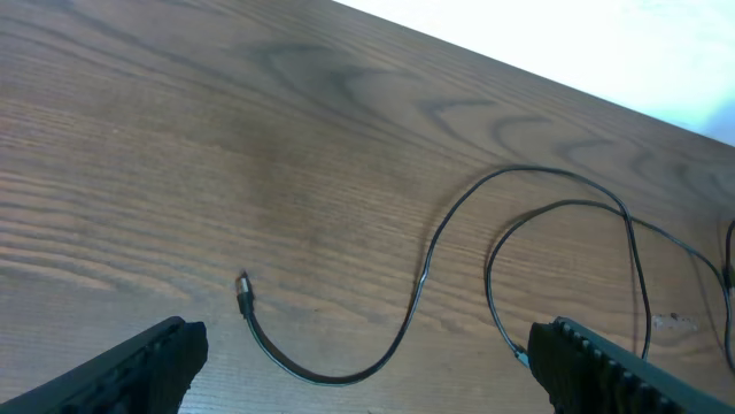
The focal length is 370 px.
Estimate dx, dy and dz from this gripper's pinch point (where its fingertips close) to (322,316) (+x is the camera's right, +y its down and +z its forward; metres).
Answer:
(-0.045, 0.070, 0.257)

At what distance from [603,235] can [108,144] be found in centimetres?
57.0

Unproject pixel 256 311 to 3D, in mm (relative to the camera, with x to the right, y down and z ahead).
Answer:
(-103, 93, 336)

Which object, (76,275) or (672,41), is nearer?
(76,275)

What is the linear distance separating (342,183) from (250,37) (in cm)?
18.3

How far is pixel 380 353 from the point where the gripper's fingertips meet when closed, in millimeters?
289

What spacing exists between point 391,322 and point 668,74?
1.579 feet

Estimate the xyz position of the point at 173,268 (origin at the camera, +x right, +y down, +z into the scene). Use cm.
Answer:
(-17.1, 5.3, 32.2)

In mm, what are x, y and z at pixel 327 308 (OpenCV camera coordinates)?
(-40, 97, 356)

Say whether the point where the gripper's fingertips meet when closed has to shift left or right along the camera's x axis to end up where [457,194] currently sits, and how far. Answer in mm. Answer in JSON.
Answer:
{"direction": "right", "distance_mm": 101}

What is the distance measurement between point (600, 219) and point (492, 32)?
0.917 ft

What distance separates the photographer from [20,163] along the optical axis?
0.304 meters

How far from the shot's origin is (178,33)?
36.8 centimetres

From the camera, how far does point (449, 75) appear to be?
464 millimetres

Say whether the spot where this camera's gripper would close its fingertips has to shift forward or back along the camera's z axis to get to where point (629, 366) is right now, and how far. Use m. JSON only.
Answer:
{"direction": "back", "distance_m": 0.028}

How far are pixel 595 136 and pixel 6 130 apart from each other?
658mm

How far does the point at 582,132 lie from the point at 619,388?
0.535 metres

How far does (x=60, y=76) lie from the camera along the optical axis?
0.327m

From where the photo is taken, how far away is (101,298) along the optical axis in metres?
0.301

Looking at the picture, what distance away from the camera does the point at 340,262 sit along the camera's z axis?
37.0 cm

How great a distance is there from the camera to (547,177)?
47.8 cm

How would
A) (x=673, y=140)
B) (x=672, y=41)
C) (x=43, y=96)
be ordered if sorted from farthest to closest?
(x=673, y=140)
(x=672, y=41)
(x=43, y=96)

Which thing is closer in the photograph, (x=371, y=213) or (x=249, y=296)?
(x=249, y=296)

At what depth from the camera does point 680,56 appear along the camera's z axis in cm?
45.2

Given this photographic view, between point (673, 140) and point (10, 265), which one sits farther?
point (673, 140)

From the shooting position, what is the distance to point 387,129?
0.419 m

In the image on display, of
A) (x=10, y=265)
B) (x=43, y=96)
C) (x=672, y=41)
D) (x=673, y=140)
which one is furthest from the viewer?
(x=673, y=140)
